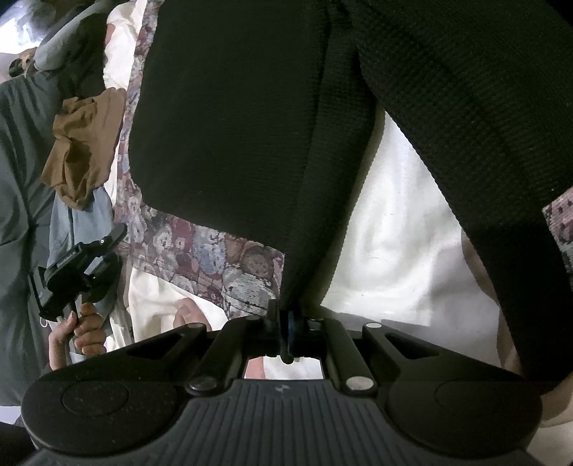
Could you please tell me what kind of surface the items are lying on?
A pale cloth or sheet

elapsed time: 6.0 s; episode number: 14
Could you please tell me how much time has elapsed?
The elapsed time is 6.0 s.

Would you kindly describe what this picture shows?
A black gripper is at dark fabric with a floral-patterned border, spread over a pale cloth, while a person's hand holds another black device at the left.

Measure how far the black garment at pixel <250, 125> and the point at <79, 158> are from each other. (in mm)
About 481 millimetres, straight-line.

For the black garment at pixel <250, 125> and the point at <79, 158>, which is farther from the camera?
Farther: the point at <79, 158>

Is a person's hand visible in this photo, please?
Yes, at the left

